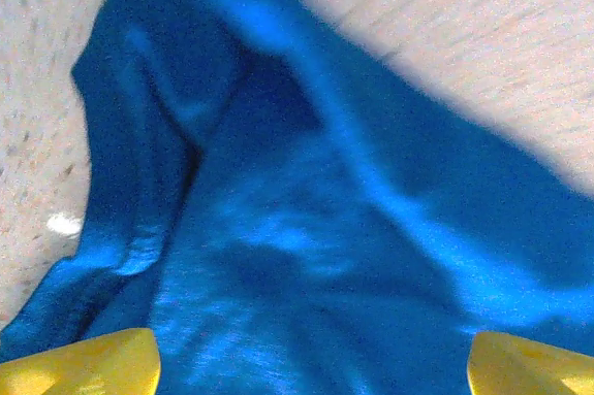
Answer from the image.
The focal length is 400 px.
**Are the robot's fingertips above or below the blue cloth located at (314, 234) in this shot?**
below

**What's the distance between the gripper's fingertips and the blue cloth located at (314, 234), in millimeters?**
75 mm

